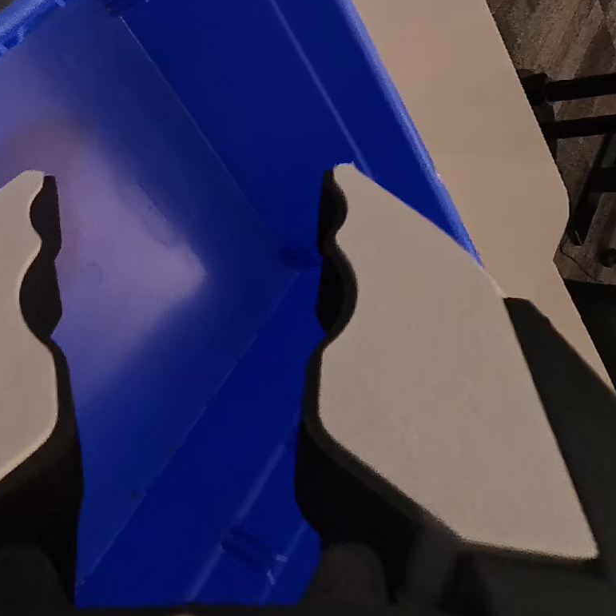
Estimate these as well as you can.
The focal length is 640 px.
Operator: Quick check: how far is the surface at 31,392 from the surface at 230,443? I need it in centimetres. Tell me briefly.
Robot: It comes to 22.7 cm.
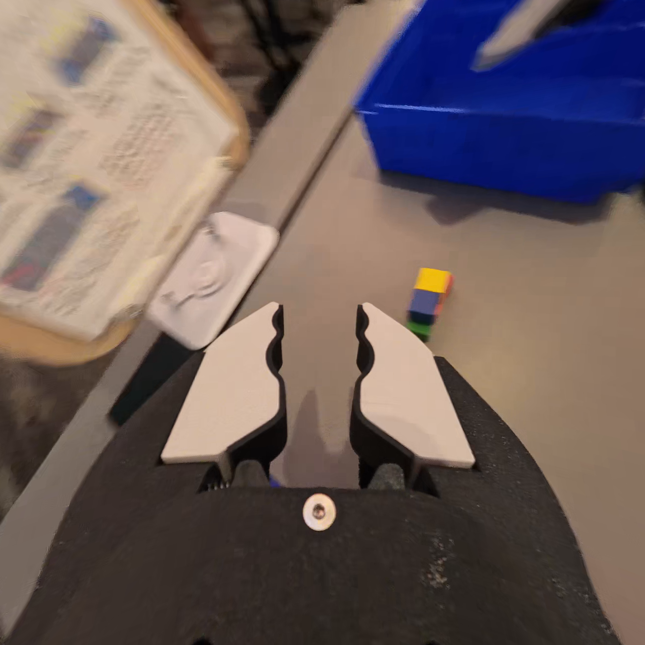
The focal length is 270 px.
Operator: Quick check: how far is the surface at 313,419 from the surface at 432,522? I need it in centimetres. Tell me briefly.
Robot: It comes to 28.3 cm.
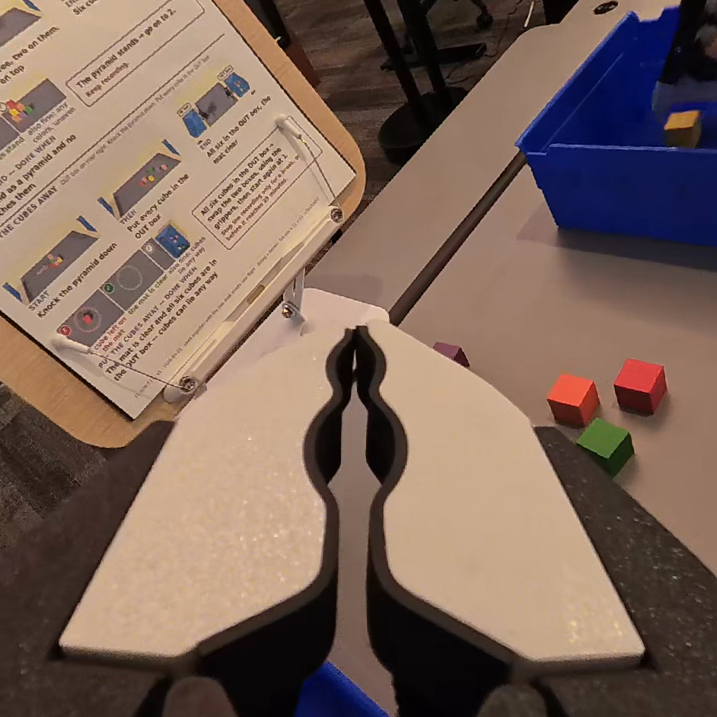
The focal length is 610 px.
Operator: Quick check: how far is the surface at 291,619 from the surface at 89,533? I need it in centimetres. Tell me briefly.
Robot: It comes to 2.8 cm.
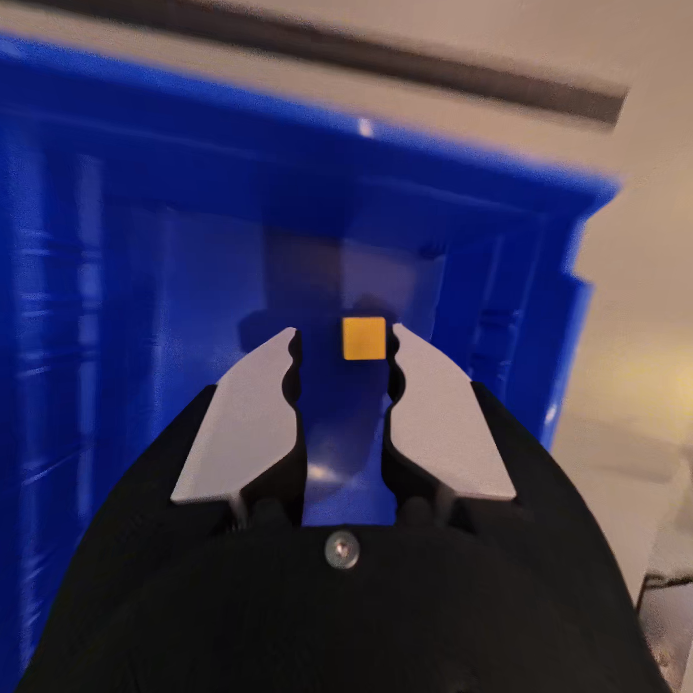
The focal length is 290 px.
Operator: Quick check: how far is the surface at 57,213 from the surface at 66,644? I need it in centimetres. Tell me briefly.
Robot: It comes to 14.2 cm.
